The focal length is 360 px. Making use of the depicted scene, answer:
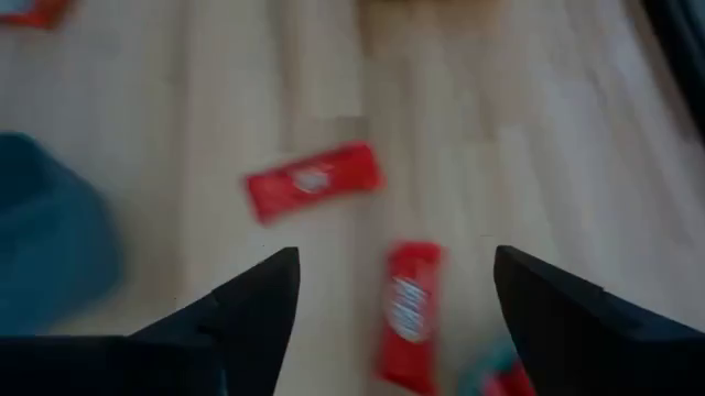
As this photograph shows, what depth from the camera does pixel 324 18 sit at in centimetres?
29.6

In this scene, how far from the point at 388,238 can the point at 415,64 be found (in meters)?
0.142

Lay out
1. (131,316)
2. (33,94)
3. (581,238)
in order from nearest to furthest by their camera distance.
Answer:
(131,316) < (581,238) < (33,94)

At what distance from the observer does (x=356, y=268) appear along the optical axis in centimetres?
23.3

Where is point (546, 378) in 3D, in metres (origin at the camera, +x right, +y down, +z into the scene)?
(0.043, 0.040, 0.080)

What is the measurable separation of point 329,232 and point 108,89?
205mm

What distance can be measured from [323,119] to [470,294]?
16.0 cm

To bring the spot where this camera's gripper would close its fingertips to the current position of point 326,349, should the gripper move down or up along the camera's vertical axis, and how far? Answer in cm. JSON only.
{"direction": "down", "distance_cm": 7.3}

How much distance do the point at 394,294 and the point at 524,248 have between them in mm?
94

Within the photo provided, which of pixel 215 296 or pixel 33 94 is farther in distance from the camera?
pixel 33 94

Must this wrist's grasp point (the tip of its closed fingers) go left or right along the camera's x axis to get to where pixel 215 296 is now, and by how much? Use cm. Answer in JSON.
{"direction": "left", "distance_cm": 3.9}

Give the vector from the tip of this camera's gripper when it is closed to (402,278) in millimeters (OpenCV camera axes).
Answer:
(19, 31, 114)

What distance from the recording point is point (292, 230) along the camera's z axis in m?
0.241

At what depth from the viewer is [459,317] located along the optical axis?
226mm

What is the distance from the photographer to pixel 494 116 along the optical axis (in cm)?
27.1

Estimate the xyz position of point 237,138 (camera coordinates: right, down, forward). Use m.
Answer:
(-0.085, -0.045, 0.261)

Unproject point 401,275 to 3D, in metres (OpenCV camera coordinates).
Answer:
(0.029, 0.047, 0.224)

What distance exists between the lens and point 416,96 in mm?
275

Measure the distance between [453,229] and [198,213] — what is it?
0.567 feet

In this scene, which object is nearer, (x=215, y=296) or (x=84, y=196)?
(x=215, y=296)

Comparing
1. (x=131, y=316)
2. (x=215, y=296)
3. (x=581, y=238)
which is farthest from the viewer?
(x=581, y=238)

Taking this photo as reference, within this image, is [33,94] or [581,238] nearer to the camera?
[581,238]

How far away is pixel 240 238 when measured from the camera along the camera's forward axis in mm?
238

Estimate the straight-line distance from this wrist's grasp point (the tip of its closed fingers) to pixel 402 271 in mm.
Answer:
120

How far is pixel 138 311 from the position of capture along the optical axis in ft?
0.732

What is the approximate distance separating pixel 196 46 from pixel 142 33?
0.048m

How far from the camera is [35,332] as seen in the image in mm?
209
